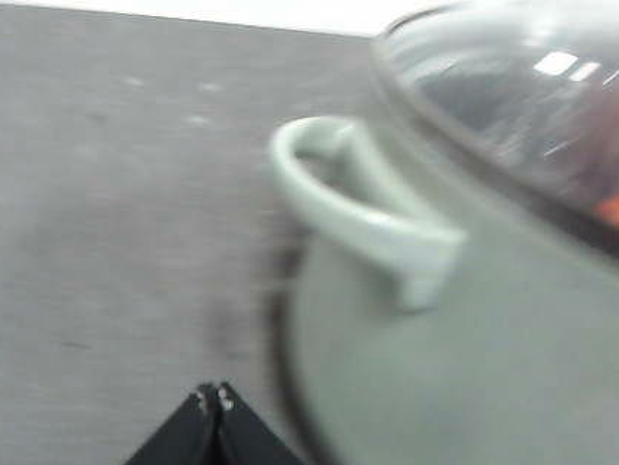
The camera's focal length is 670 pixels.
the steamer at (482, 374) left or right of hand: right
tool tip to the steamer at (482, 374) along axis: 4.3 cm
